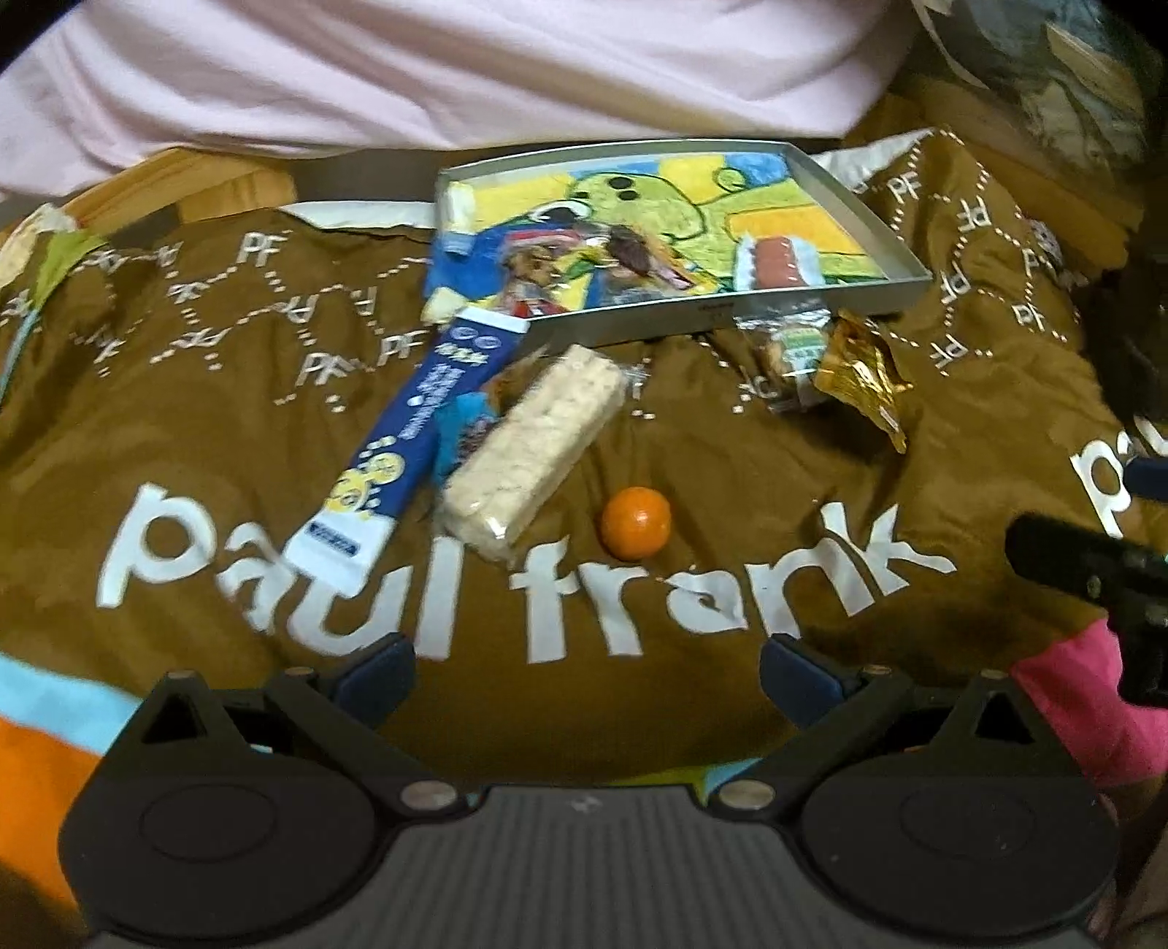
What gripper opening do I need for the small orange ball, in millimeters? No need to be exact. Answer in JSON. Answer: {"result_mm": 33}
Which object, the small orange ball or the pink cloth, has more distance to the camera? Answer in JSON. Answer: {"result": "pink cloth"}
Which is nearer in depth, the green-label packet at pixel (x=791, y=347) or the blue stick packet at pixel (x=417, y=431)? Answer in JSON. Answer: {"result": "blue stick packet"}
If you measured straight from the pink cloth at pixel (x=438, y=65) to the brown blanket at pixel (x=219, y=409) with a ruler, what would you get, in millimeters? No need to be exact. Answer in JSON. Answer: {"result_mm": 334}
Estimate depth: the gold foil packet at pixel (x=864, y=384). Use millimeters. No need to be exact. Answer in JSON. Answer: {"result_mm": 264}
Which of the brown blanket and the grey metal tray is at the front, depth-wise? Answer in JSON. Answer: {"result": "brown blanket"}
